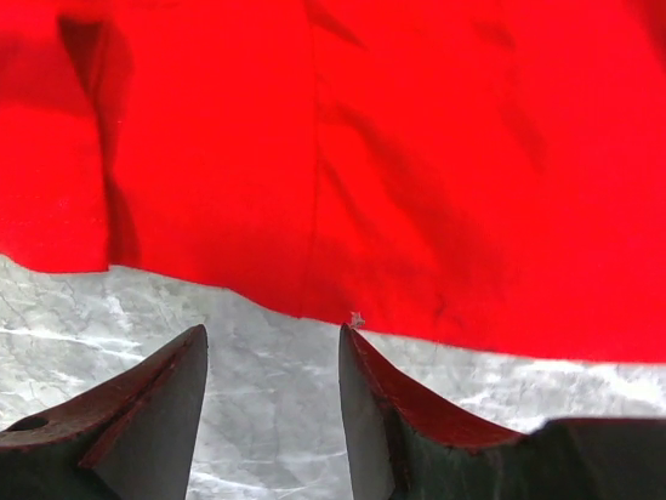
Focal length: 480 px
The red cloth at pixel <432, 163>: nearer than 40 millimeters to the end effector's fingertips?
Nope
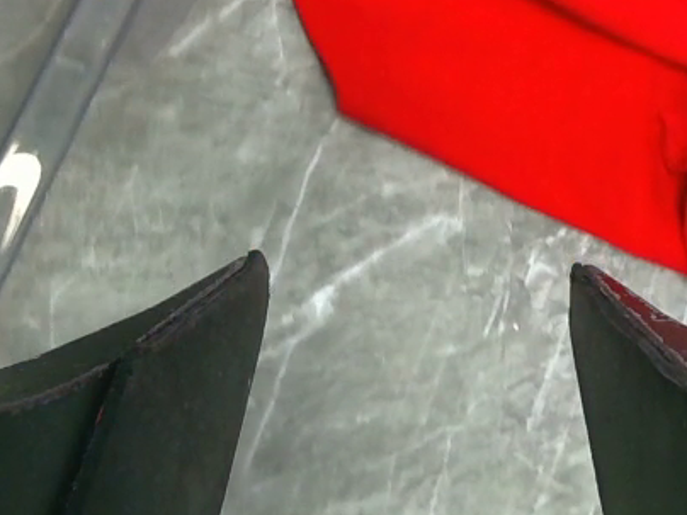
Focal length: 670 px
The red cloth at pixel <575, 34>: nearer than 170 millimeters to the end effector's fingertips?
Nope
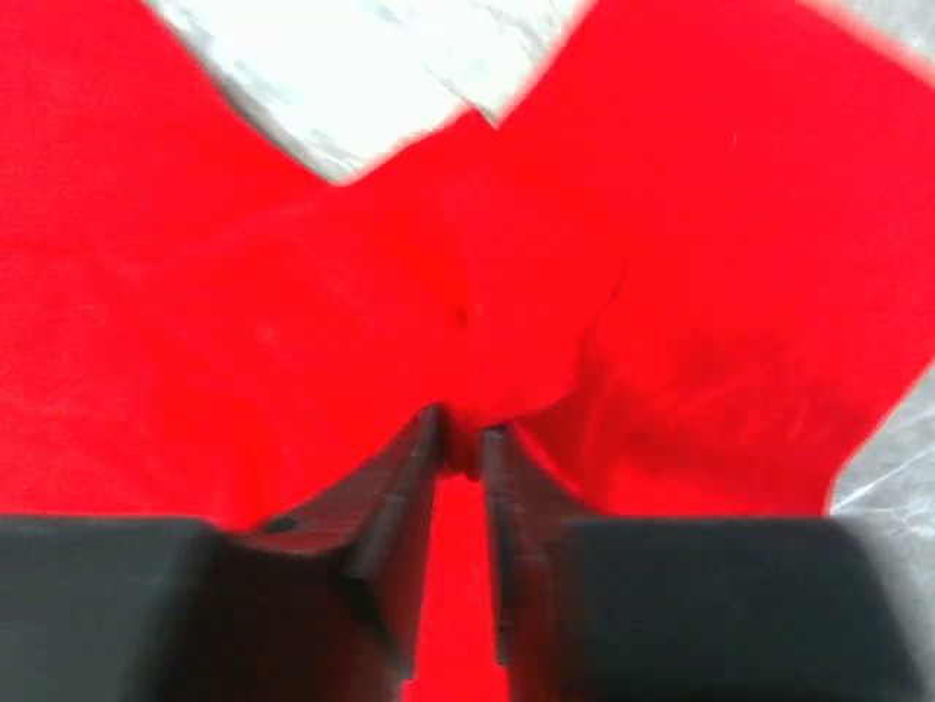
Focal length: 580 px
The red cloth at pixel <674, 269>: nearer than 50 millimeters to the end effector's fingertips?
Nope
